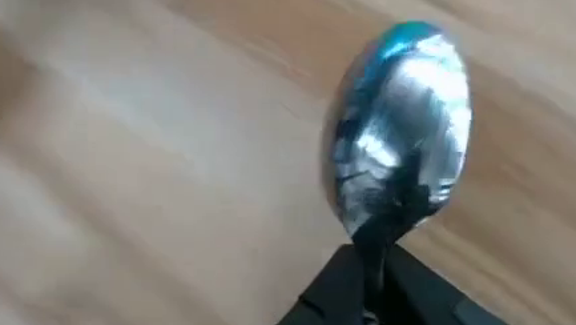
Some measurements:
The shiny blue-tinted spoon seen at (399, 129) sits 9.3 centimetres from the camera.
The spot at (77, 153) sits 17.7 centimetres from the camera.
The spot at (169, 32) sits 17.1 centimetres from the camera.
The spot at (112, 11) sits 18.2 centimetres from the camera.
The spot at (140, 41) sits 17.5 centimetres from the camera.
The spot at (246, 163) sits 15.2 centimetres from the camera.
